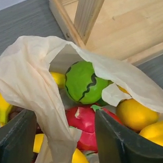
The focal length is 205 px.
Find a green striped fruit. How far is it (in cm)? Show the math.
Location: (84, 82)
Endpoints: (64, 77), (104, 88)
Apparent span = sqrt((104 - 64)^2 + (88 - 77)^2) = 41 px
Physical span: about 7.2 cm
Distance from the camera = focal length * physical span / apparent span = 205 * 7.2 / 41 = 36.0 cm
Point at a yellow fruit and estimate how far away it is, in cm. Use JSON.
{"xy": [135, 113], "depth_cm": 38.3}
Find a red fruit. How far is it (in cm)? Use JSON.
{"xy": [82, 120], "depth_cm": 36.6}
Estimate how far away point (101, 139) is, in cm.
11.7
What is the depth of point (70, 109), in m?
0.398
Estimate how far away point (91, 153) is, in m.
0.414
